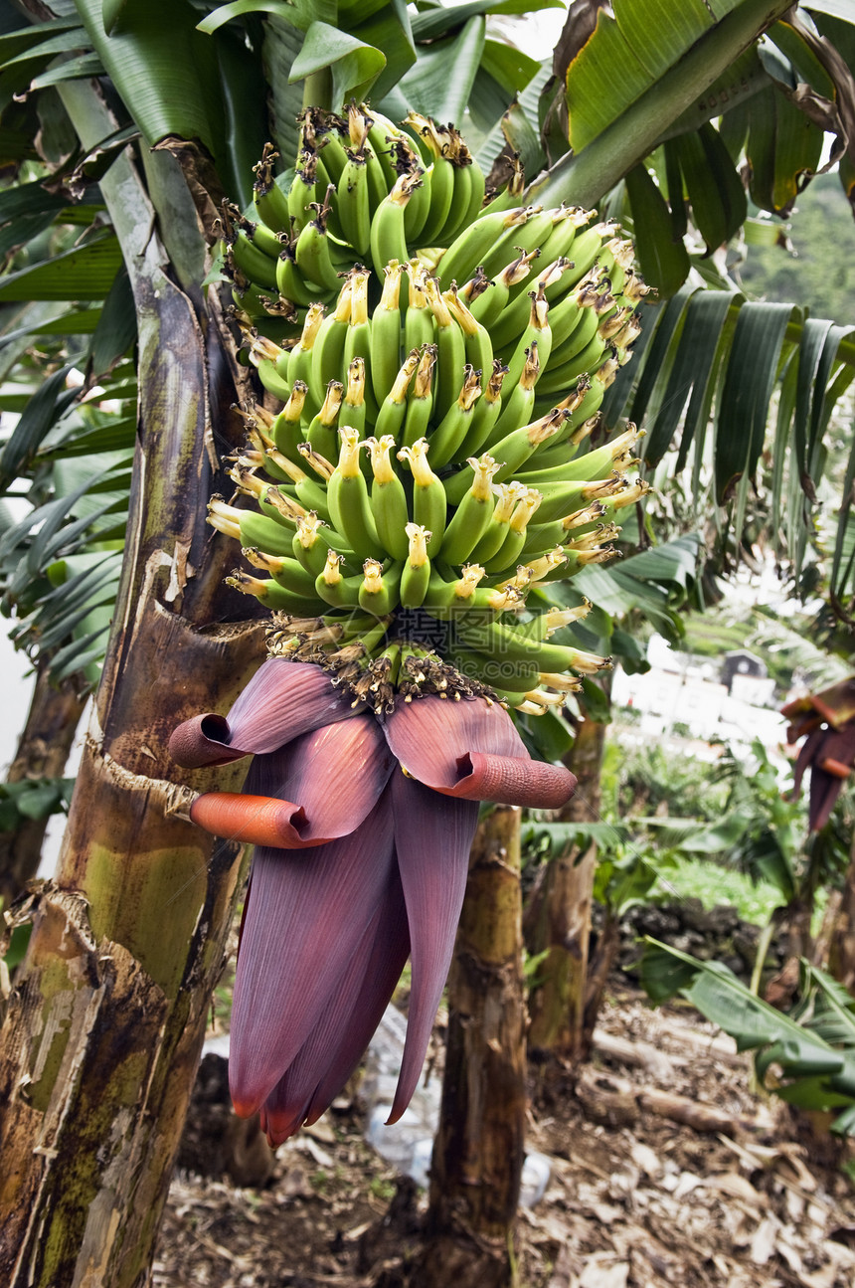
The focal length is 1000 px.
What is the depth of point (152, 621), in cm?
94.1
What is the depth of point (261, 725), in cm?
69.5
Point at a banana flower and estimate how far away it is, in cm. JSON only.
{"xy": [348, 869], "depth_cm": 68.8}
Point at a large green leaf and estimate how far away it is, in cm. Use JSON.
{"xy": [747, 392], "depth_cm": 127.5}
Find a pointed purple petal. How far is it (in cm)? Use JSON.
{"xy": [427, 904], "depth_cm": 68.6}
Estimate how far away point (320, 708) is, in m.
0.728
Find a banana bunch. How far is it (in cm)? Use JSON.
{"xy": [426, 414], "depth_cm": 78.1}
